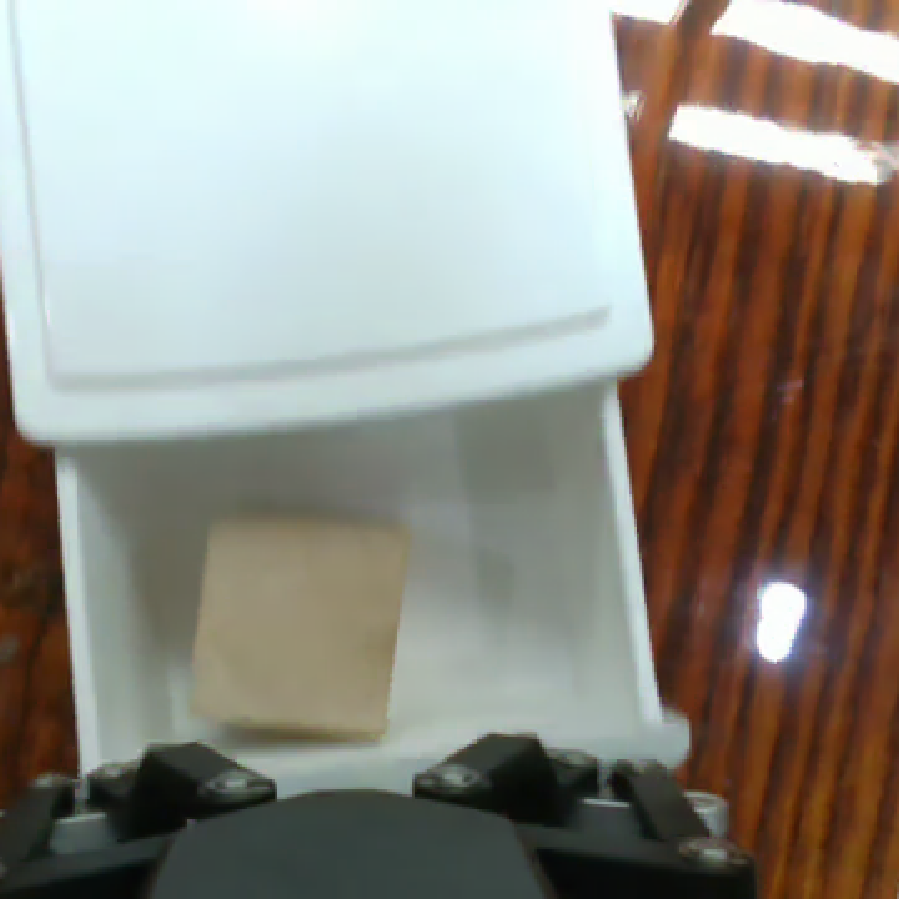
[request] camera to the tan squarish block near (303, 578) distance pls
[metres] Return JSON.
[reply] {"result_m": 0.317}
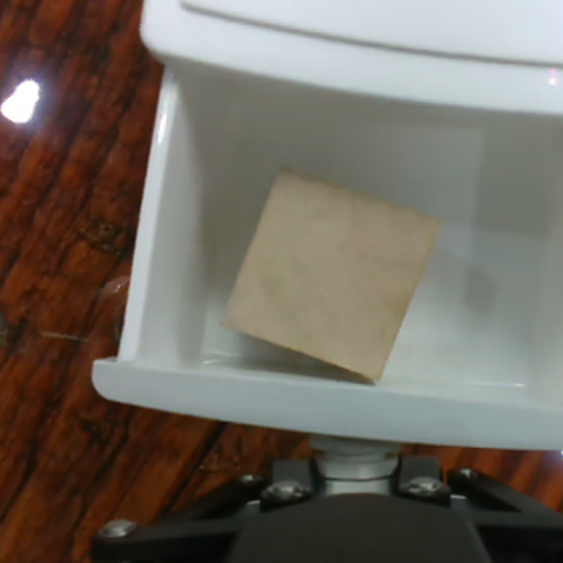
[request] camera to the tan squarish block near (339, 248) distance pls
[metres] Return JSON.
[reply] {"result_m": 0.239}
